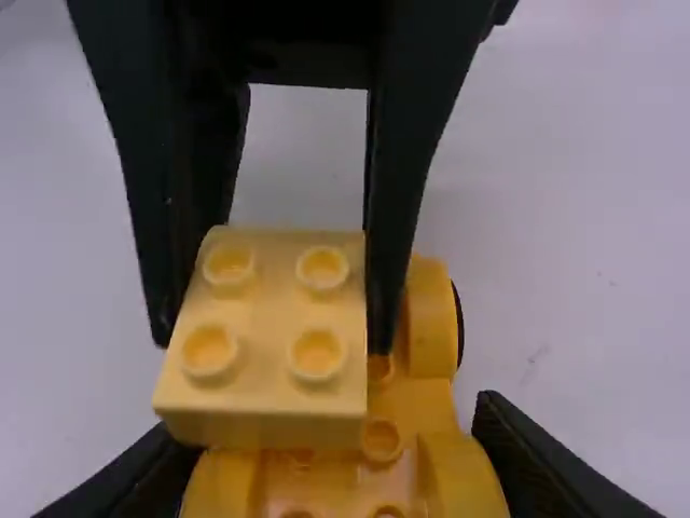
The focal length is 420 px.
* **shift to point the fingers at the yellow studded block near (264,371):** 0.01 meters to the left / 0.03 meters up
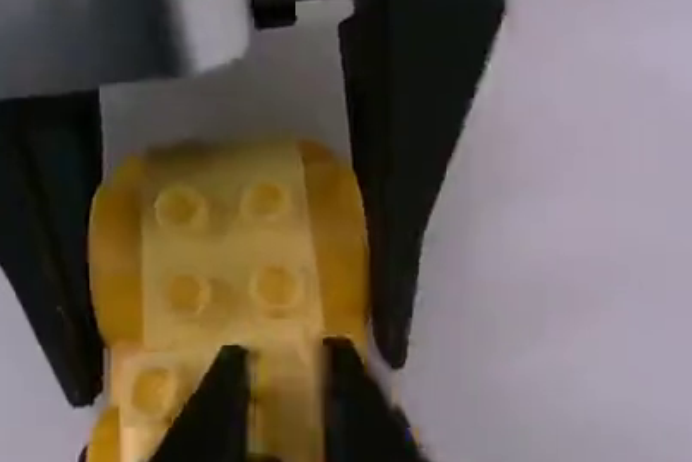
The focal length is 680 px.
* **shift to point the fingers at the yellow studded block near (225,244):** 0.01 meters to the left / 0.01 meters up
